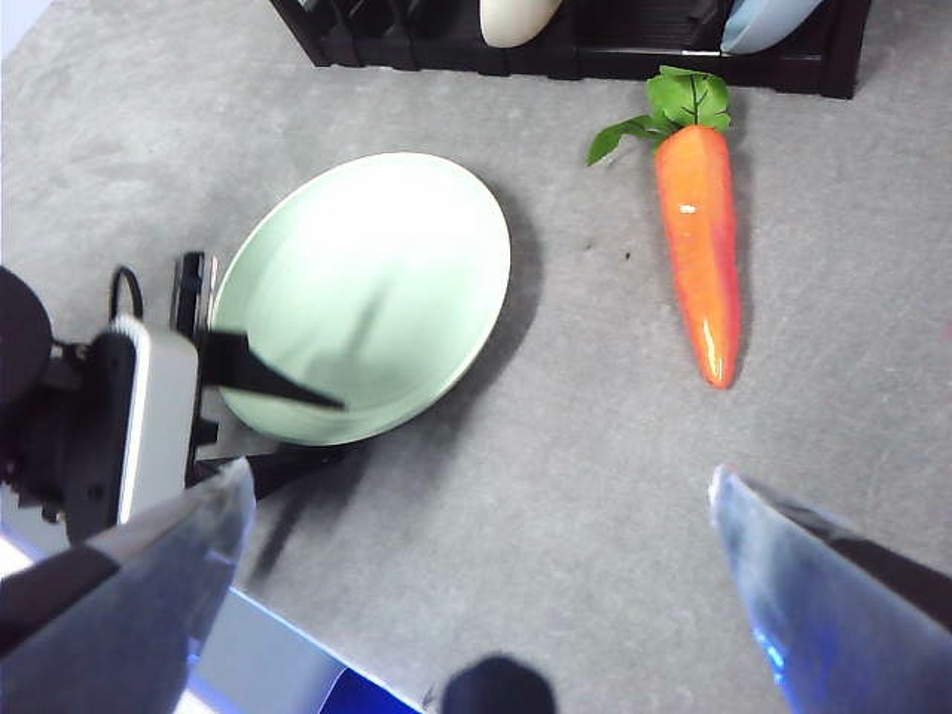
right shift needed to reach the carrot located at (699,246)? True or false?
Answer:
true
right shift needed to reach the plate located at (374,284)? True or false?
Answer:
false
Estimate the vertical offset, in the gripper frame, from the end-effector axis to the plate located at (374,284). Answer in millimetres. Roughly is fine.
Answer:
Down: 40 mm.
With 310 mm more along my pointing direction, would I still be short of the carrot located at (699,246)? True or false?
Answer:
false
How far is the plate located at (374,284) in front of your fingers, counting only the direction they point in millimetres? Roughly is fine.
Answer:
299 mm.
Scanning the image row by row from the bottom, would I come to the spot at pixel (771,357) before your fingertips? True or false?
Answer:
False.
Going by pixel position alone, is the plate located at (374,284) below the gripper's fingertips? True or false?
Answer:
False.
